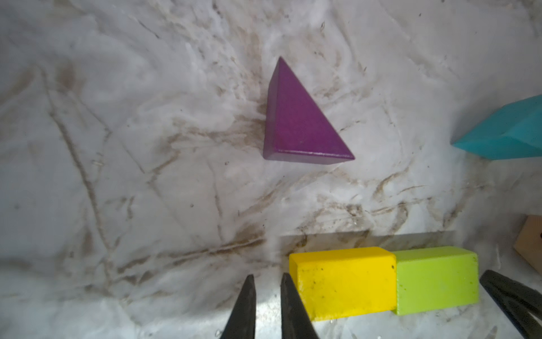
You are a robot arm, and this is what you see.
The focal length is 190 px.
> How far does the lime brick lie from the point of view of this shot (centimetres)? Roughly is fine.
11
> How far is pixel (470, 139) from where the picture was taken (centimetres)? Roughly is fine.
13
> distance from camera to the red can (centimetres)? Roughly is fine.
No red can in view.
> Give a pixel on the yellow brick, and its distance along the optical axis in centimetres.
(343, 281), 10 cm
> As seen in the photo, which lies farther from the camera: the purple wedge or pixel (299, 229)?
pixel (299, 229)
